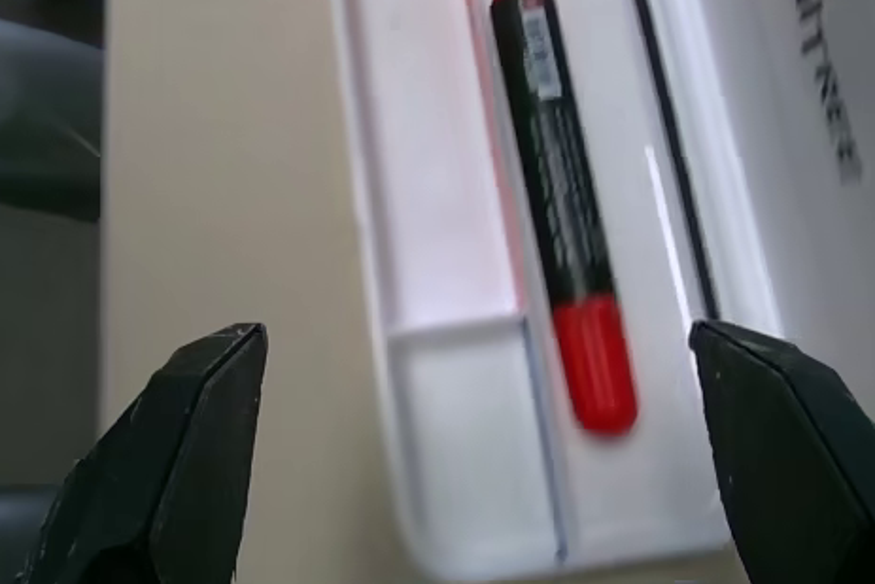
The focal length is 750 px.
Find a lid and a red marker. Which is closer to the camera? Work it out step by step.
Lid: at (858, 155), depth ≈ 12.9 cm
Red marker: at (577, 274), depth ≈ 18.1 cm
Depths: 12.9 < 18.1
Answer: lid
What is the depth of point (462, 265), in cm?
19.2
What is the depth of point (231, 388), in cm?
10.3
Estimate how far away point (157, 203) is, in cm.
20.5
